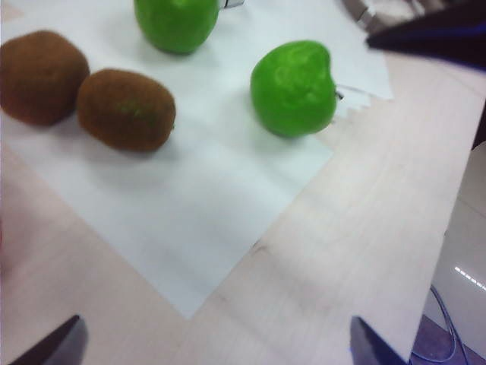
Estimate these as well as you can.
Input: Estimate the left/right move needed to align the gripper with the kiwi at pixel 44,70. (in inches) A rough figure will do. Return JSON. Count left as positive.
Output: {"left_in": 5}
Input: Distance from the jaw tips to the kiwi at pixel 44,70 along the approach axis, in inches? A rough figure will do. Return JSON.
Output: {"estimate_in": 7}
